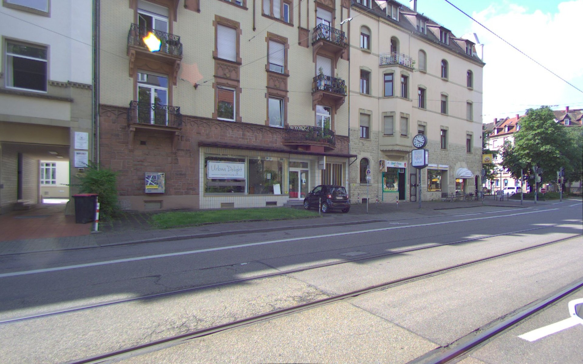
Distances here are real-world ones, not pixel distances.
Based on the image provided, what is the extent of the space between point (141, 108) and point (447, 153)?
94.0 feet

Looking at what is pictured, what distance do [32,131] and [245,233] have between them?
37.9ft

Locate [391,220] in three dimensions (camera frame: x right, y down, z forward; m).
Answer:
(4.45, 1.61, 13.55)

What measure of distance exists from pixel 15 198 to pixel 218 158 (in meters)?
11.6

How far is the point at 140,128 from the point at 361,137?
16047mm

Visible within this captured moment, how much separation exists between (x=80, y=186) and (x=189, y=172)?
224 inches

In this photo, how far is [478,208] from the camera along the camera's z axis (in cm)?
2204

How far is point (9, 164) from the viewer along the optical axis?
15.8 meters

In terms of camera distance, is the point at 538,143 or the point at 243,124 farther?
the point at 538,143

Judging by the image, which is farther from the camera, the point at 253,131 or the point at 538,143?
the point at 538,143

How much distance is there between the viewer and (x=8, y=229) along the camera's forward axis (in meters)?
9.19

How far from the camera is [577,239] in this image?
27.8 ft

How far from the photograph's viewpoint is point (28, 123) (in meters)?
13.4

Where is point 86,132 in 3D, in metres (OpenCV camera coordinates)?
(-9.60, -2.31, 13.87)

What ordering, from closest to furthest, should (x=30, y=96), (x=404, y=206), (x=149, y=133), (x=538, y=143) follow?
(x=30, y=96), (x=149, y=133), (x=404, y=206), (x=538, y=143)

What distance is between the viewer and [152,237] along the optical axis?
8.79m

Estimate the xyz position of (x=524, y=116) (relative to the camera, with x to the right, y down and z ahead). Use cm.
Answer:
(3493, -986, 4520)

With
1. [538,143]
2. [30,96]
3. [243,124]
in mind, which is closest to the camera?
[30,96]

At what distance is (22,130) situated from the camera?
13.3 metres

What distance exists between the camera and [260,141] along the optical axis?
62.6 feet

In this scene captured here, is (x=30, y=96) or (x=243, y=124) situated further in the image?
(x=243, y=124)

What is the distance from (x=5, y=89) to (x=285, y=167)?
46.1ft

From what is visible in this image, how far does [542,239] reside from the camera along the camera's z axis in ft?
28.2
